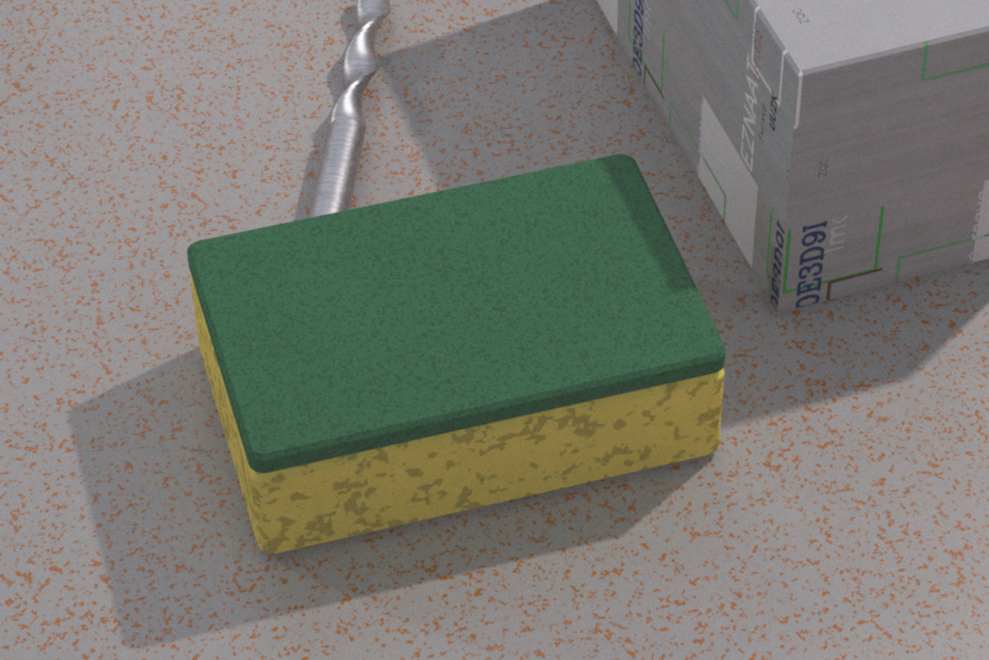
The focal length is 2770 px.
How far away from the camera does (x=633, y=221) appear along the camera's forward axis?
2.036ft

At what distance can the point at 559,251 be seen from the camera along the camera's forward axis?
0.614 m

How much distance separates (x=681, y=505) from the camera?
606 millimetres

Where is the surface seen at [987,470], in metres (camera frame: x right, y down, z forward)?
(0.109, 0.031, 0.612)

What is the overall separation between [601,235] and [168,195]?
0.120 metres

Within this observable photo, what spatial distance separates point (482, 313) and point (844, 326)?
3.70 inches

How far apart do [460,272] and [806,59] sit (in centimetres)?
8.9

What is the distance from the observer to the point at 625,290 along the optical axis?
60.5 centimetres

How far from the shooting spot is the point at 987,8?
1.992ft

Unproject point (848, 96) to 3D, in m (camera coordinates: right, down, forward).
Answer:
(0.077, -0.051, 0.603)

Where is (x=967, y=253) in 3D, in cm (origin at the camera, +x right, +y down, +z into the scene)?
(11.2, -1.8, 65.3)

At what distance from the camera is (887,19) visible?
605 millimetres

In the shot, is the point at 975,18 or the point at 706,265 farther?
the point at 706,265

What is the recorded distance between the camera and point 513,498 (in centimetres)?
60.5

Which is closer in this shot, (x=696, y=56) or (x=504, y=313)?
(x=504, y=313)

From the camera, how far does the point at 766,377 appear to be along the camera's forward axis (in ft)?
2.074

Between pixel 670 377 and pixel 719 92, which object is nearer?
pixel 670 377

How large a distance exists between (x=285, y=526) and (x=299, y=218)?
0.107m

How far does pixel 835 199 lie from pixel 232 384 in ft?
0.472

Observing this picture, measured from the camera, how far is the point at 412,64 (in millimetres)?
710

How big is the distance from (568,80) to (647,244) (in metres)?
0.102
